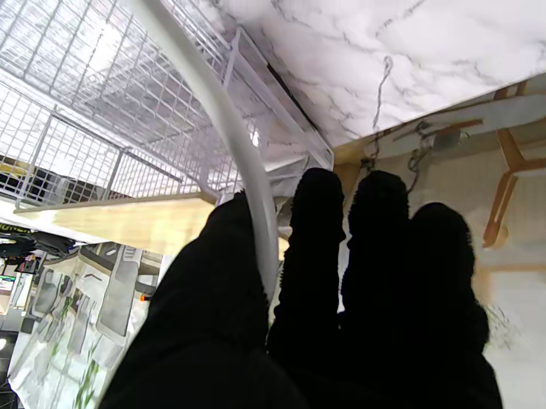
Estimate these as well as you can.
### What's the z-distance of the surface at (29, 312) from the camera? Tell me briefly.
Depth: 279.0 centimetres.

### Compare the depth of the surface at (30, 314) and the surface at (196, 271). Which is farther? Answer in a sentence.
I think the surface at (30, 314).

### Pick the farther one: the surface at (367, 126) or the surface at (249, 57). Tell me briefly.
the surface at (367, 126)

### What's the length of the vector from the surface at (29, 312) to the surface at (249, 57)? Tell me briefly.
339.4 centimetres

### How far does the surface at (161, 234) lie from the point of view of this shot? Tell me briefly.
About 42.6 centimetres.

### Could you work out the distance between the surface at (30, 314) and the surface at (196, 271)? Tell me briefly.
Looks like 346.9 centimetres.

